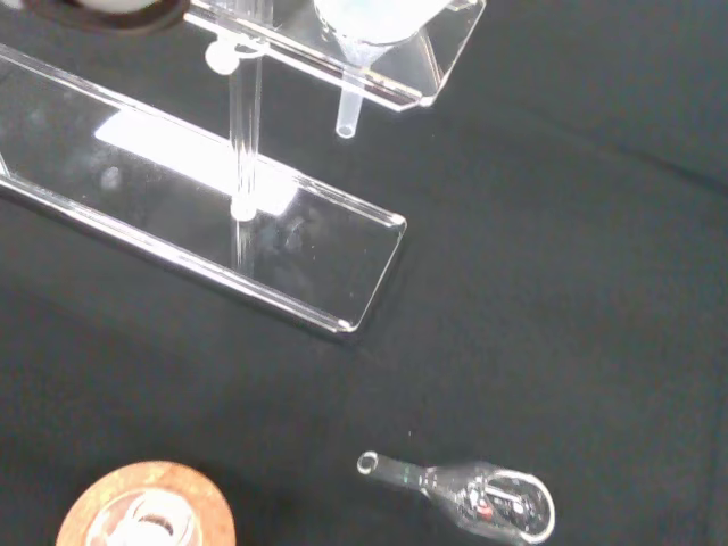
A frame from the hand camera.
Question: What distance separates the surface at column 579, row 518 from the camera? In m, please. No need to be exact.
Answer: 0.39 metres

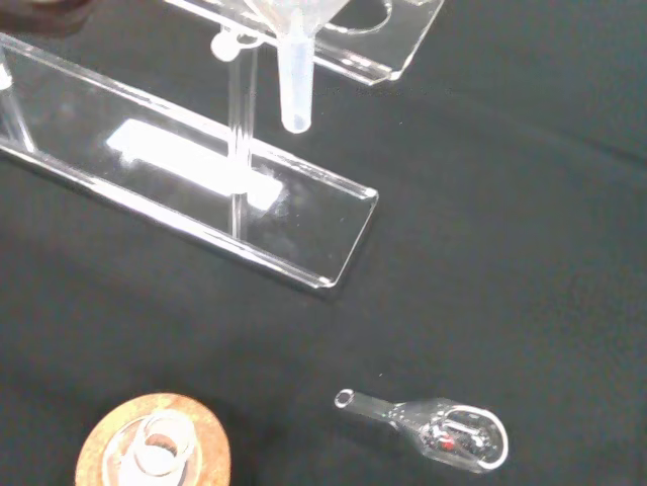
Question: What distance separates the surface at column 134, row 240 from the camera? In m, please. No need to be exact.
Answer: 0.44 metres

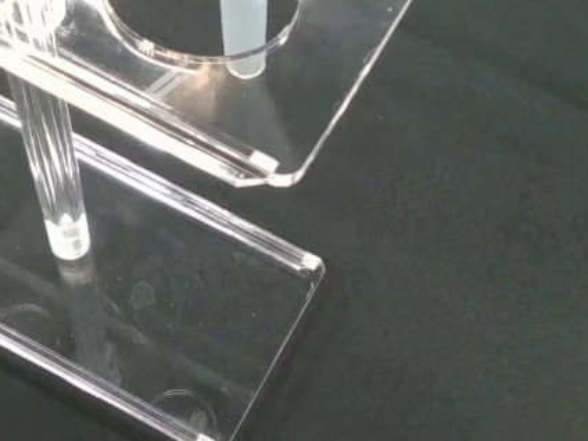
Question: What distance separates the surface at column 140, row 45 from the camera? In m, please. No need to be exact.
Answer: 0.19 metres

